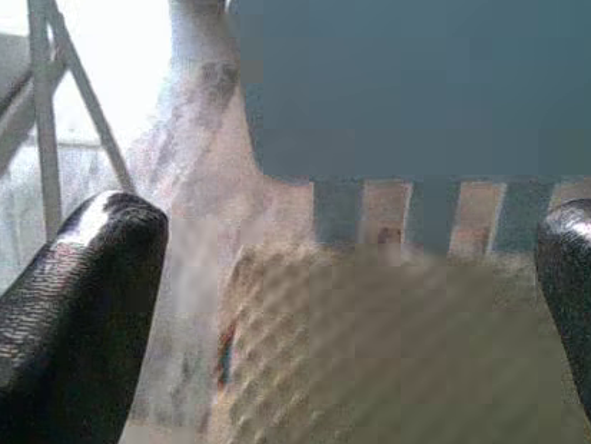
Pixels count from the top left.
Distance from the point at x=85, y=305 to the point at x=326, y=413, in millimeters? They're about 379 millimeters apart.
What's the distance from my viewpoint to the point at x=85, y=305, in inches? Maybe 3 inches.
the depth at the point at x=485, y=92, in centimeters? 47 centimeters or so.
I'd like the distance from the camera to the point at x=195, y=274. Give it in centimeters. Maybe 101 centimeters.
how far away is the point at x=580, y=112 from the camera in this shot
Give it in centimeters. It's 48 centimeters away.
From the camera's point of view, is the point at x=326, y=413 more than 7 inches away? Yes
